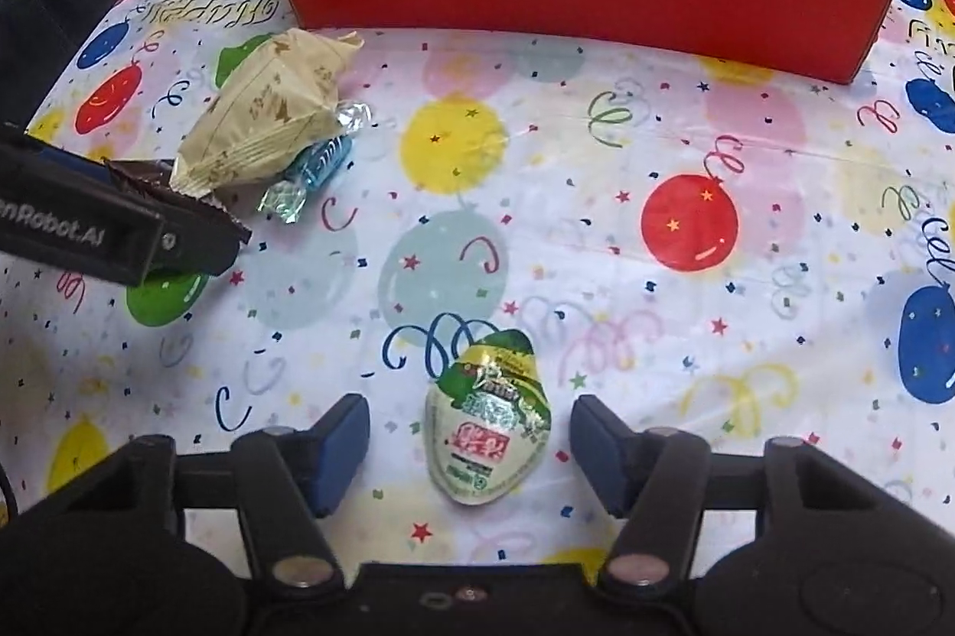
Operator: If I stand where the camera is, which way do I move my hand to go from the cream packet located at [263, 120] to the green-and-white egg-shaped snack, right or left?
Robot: Right.
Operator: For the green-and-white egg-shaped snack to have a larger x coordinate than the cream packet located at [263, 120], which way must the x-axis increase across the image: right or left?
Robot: Right.
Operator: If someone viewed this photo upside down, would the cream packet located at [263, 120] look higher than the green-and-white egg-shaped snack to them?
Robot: No.
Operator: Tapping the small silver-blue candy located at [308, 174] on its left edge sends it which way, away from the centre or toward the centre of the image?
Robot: Toward the centre.
